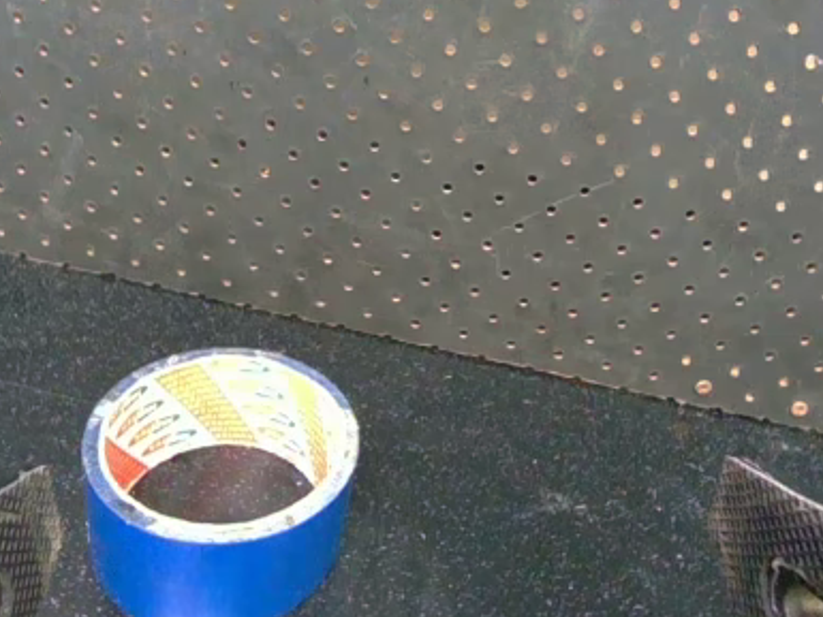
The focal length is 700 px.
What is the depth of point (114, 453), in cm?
23.1
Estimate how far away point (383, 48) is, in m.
0.317
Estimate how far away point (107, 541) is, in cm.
21.6
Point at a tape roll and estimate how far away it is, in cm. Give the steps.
Location: (199, 579)
Opposite edges: (88, 492), (349, 492)
Size in the image = 349 - 88 = 261 px
Actual size ≈ 8.0 cm
Depth = focal length · actual size / size in the image = 700 · 8.0 / 261 = 21.5 cm
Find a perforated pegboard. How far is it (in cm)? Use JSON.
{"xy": [631, 141], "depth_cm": 31.8}
